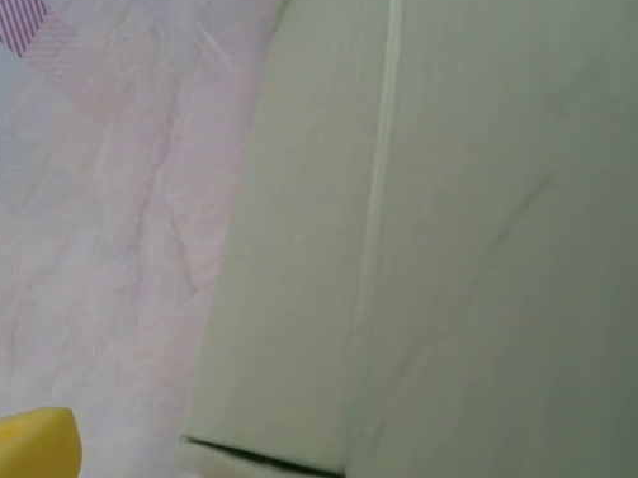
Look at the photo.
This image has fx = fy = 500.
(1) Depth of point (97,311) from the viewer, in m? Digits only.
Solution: 0.291
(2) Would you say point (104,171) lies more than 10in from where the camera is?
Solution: yes
